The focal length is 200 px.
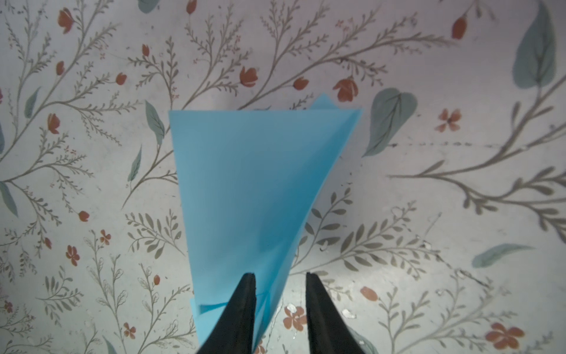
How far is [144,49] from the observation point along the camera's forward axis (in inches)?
5.19

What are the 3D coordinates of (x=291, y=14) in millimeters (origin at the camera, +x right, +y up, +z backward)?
(5, 79, -106)

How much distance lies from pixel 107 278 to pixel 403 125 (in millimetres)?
240

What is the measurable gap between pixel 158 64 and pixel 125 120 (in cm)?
4.6

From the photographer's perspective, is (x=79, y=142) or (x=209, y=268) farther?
(x=79, y=142)

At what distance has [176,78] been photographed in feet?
0.419

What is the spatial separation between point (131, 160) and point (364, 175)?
0.521ft

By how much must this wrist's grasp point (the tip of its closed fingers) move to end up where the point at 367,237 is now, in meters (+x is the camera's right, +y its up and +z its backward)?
(0.048, 0.017, -0.014)

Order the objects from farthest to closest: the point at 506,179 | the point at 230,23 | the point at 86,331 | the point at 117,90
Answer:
1. the point at 86,331
2. the point at 117,90
3. the point at 230,23
4. the point at 506,179

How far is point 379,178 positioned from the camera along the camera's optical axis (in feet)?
0.340

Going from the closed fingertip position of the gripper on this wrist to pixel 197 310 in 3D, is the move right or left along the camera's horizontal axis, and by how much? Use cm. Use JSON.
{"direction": "left", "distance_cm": 6.0}

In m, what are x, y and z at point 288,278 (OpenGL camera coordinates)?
(0.004, -0.061, -0.123)

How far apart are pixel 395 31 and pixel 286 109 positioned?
2.46 inches

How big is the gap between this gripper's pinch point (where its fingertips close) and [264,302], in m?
0.043

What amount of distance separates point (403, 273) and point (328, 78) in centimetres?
10.5

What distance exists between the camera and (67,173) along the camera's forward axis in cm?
16.3

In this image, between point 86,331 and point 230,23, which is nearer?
point 230,23

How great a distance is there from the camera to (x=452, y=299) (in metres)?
0.101

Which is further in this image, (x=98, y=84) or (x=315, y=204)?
(x=98, y=84)

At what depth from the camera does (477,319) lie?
9.9 cm

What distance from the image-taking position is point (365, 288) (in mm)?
112

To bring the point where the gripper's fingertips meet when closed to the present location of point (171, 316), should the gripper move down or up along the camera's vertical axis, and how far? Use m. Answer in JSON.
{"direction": "down", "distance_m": 0.052}

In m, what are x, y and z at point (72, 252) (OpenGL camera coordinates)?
(-0.183, -0.066, -0.172)

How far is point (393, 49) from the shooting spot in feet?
0.315

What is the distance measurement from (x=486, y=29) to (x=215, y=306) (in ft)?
0.673

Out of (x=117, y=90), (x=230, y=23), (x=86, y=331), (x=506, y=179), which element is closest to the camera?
(x=506, y=179)

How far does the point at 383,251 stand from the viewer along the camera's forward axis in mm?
107
